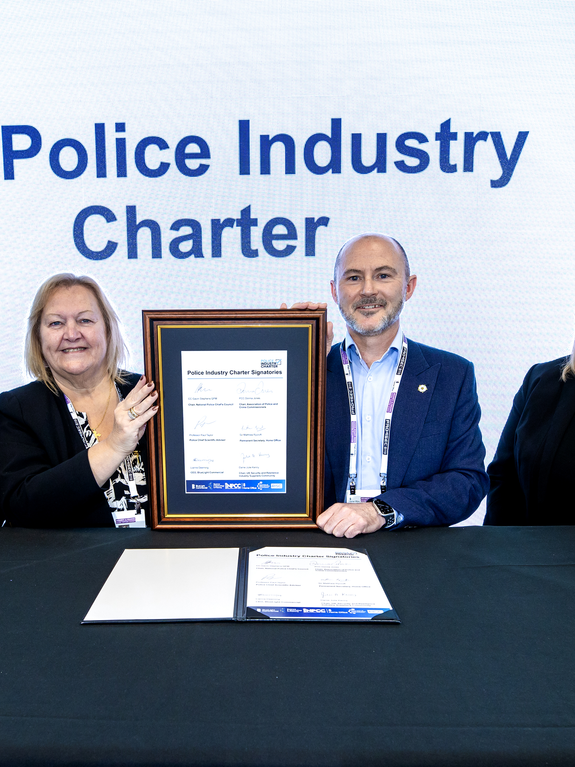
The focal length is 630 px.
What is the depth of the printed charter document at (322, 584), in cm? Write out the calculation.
Endpoints: (245, 614), (398, 617)
Actual span: about 34.8 cm
Span in the image = sqrt((398 - 245)^2 + (617 - 614)^2) = 153 px
Depth = focal length * actual span / span in the image = 630 * 34.8 / 153 = 143.3 cm
